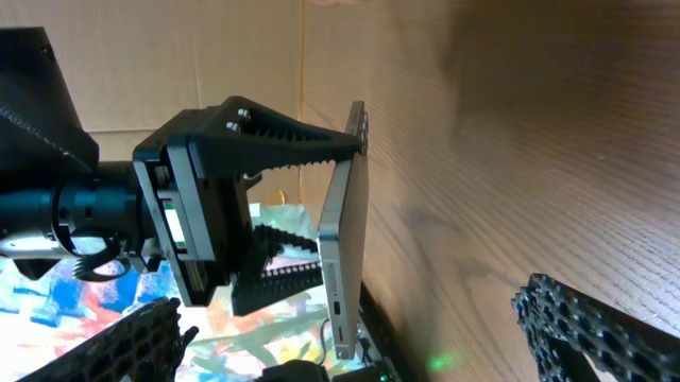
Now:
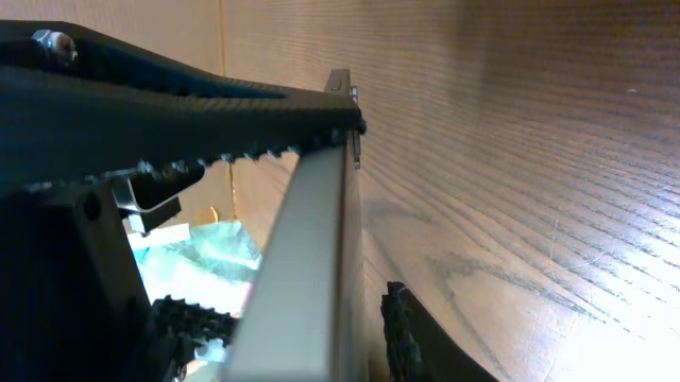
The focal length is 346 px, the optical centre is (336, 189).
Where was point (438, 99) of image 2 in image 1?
[471, 135]
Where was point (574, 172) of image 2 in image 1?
[560, 210]
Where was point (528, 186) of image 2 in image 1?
[529, 214]
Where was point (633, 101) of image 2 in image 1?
[601, 165]
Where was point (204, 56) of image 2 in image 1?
[285, 59]
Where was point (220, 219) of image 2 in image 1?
[287, 202]
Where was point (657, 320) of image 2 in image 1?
hidden
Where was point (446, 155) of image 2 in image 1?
[474, 180]
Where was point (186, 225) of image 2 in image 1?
[258, 205]
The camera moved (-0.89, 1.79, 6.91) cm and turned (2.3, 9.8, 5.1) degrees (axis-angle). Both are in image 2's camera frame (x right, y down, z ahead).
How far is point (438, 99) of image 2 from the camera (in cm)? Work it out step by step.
Same point in image 1: (471, 135)
Lens distortion: small
Corrected for the turn = (471, 135) rotated by (-2.3, -9.8, -5.1) degrees = (402, 143)
Parallax in y = 143 - 99 = 44 px
Pixels from centre = 143 - 189 = -46 px
Depth = (focal length * move down - pixels from centre * move ahead) / parallax = (346 * 1.79 - (-46) * 6.91) / 44 = (619.34 - (-317.86)) / 44 = 937.2 / 44 = 21.3 cm
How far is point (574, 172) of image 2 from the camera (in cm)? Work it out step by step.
Same point in image 1: (560, 210)
Lens distortion: small
Corrected for the turn = (560, 210) rotated by (-2.3, -9.8, -5.1) degrees = (486, 206)
Parallax in x = 486 - 574 = -88 px
Pixels from centre = 486 - 336 = 150 px
Depth = (focal length * move right - pixels from centre * move ahead) / parallax = (346 * (-0.89) - 150 * 6.91) / (-88) = (-307.94 - 1036.5) / (-88) = -1344.44 / (-88) = 15.3 cm
